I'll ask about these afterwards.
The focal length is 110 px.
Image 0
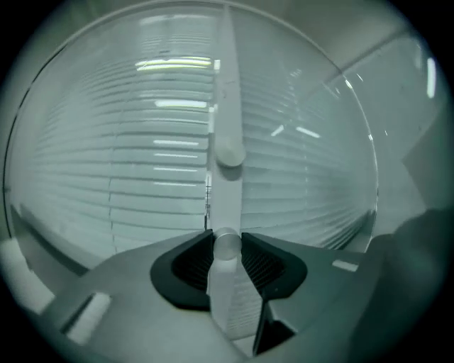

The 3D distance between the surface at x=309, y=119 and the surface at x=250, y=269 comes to 29.0 centimeters.
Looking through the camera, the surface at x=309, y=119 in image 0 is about 18.6 centimeters away.
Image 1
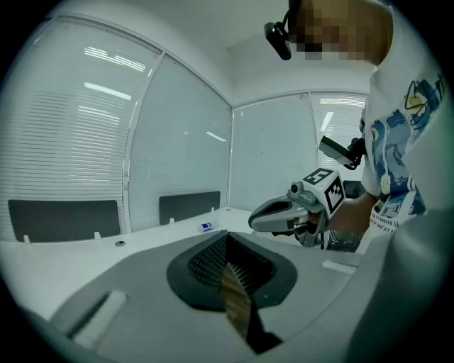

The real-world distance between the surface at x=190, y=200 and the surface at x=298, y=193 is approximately 92.7 centimeters.
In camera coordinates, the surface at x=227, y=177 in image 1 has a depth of 152.6 centimeters.
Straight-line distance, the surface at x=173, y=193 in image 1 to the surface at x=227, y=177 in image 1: 82.7 centimeters.
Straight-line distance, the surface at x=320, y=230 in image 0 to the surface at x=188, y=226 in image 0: 26.5 centimeters.
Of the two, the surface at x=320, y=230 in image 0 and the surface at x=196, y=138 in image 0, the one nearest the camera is the surface at x=196, y=138 in image 0.
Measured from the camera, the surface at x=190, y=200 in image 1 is 97.4 centimeters away.
